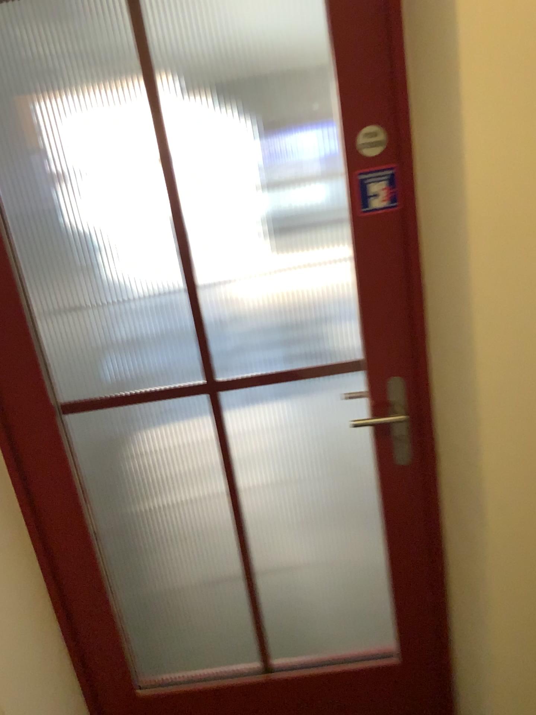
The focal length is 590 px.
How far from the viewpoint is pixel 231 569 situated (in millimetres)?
2508

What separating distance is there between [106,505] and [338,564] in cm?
107

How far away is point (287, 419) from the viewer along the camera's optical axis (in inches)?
123

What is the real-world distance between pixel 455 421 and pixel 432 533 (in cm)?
48

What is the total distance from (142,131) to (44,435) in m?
0.74

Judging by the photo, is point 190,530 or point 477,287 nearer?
point 477,287

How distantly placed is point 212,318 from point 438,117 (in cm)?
67

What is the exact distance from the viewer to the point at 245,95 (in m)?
1.24

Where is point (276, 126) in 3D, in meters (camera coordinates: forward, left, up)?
(1.26, -0.02, 0.49)

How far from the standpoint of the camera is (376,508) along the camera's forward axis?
262 cm

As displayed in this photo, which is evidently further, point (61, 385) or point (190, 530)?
point (190, 530)

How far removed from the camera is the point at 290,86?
1239mm

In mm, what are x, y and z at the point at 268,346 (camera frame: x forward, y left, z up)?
(1438, 3, 22)

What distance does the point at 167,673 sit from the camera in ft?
6.49

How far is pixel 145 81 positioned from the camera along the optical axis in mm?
1235

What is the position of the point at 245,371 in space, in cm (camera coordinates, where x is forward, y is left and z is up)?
(145, 6, -4)

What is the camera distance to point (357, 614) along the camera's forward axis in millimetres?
2158

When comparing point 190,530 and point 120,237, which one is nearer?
point 120,237

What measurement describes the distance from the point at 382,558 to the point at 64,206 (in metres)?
1.85

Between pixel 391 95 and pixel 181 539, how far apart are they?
2172mm

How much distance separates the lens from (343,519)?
2730mm

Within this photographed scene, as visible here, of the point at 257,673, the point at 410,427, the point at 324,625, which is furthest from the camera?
the point at 324,625

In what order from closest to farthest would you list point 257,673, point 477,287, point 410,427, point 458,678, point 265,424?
point 477,287, point 410,427, point 458,678, point 257,673, point 265,424
